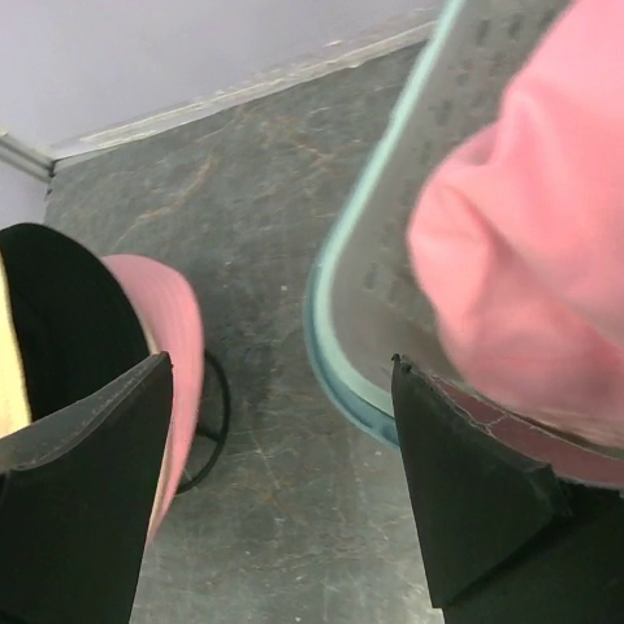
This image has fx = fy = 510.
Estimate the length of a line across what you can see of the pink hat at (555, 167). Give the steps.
Real size ≈ 14.2 cm
Opposite edges: (555, 25), (555, 427)
Size in the image = 427 - 25 = 402 px
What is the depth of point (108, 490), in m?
0.10
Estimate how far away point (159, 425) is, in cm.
13.3
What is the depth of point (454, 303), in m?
0.20
